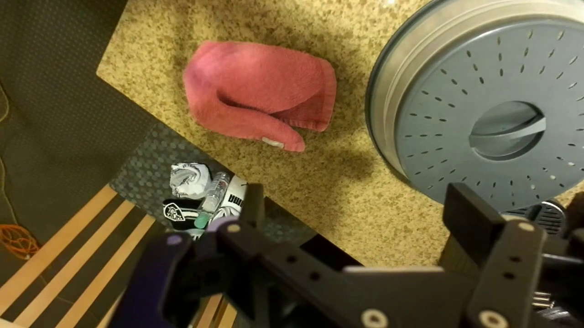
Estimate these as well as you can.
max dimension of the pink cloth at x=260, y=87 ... 7 inches
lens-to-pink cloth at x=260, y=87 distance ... 15 inches
